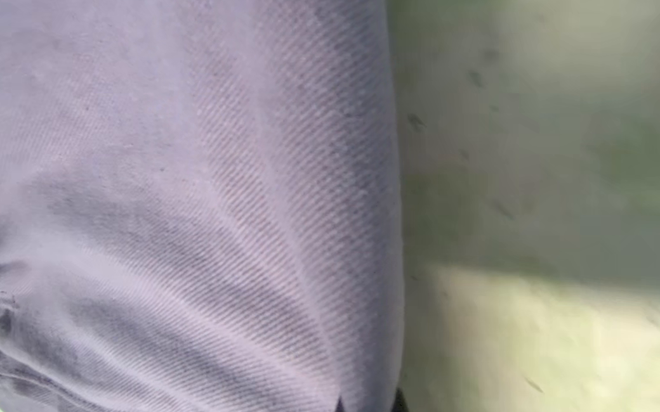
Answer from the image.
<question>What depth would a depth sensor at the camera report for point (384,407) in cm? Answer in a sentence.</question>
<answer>It's roughly 8.8 centimeters from the lens.</answer>
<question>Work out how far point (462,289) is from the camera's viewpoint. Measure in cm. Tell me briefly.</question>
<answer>Roughly 12.3 centimeters.</answer>
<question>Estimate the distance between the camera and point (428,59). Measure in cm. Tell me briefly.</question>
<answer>Depth: 10.5 centimeters.</answer>
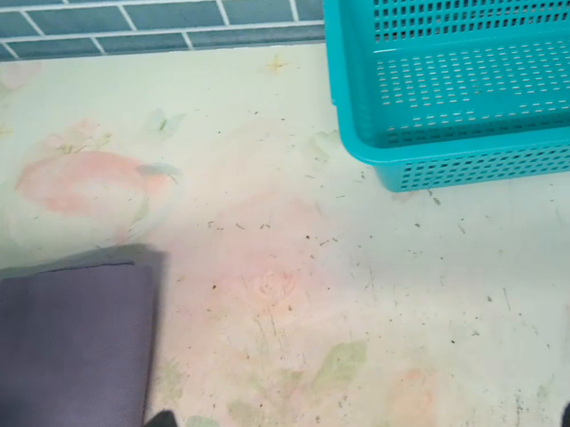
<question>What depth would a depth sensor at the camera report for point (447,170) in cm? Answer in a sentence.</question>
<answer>It's roughly 32.6 centimeters from the lens.</answer>
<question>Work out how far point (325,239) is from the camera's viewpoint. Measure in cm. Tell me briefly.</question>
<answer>Roughly 37.4 centimeters.</answer>
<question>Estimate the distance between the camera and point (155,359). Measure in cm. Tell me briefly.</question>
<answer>Depth: 36.4 centimeters.</answer>
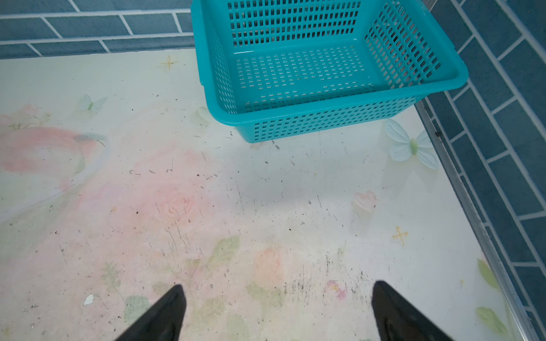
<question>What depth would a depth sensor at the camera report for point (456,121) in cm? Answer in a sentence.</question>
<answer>It's roughly 38.0 centimeters from the lens.</answer>
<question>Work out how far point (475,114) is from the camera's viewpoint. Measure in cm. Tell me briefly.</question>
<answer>Roughly 34.6 centimeters.</answer>
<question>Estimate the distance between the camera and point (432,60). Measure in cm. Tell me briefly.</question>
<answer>Depth: 30.7 centimeters.</answer>
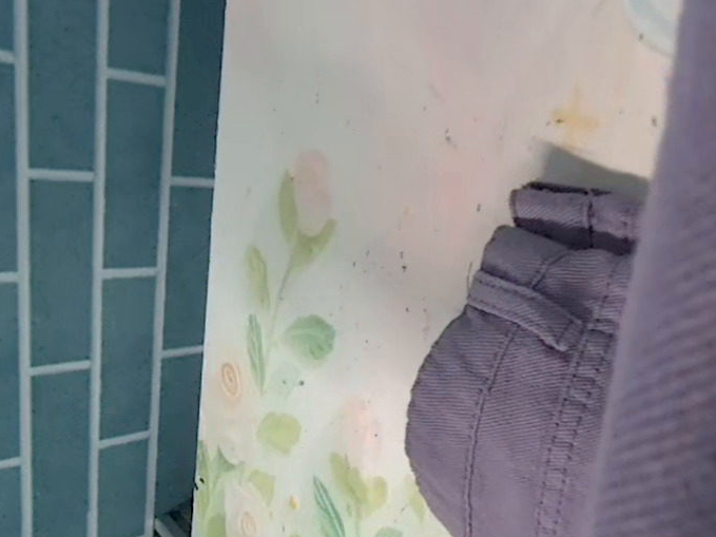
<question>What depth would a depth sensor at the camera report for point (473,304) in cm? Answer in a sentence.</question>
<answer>It's roughly 27.0 centimeters from the lens.</answer>
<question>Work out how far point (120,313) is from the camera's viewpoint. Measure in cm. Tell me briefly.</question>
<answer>Roughly 58.7 centimeters.</answer>
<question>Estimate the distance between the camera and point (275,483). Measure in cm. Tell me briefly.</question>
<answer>Depth: 50.4 centimeters.</answer>
